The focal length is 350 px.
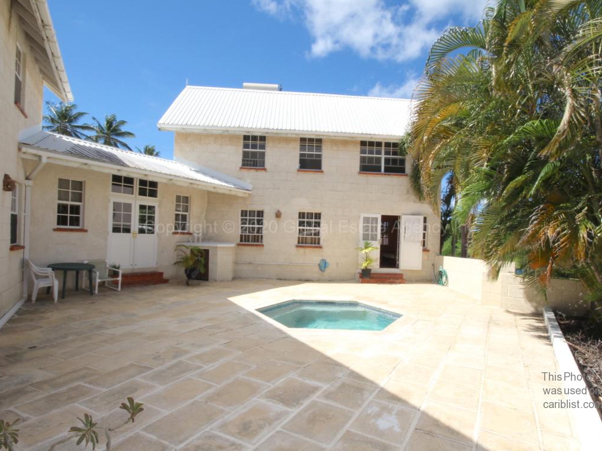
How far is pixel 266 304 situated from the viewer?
7668mm

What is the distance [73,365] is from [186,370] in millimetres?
1309

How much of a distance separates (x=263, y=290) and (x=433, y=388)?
6.50 m

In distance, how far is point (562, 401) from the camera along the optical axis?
3384 mm

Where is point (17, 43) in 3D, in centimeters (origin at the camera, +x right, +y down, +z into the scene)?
(-512, -330, 645)

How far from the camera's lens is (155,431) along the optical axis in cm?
272

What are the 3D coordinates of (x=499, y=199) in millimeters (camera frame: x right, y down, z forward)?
(3153, -413, 5389)

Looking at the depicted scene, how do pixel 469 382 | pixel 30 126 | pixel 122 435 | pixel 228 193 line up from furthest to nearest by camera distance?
1. pixel 228 193
2. pixel 30 126
3. pixel 469 382
4. pixel 122 435

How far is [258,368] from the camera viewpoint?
13.2 feet

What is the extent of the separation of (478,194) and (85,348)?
20.2 feet

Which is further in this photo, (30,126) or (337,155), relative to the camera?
(337,155)

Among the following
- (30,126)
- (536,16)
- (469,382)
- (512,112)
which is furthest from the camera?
(30,126)

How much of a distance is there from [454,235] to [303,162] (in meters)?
6.55

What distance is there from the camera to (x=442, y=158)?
779 centimetres

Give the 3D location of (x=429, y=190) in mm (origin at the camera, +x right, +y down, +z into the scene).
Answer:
(3818, -1040, 10172)

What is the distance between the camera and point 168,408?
10.1 ft

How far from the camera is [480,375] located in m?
3.98

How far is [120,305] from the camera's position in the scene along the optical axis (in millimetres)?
7200

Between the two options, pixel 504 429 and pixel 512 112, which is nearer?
pixel 504 429

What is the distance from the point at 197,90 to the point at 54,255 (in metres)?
8.90

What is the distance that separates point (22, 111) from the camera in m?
6.90

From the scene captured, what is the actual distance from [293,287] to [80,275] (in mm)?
5545

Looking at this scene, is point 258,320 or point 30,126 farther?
point 30,126
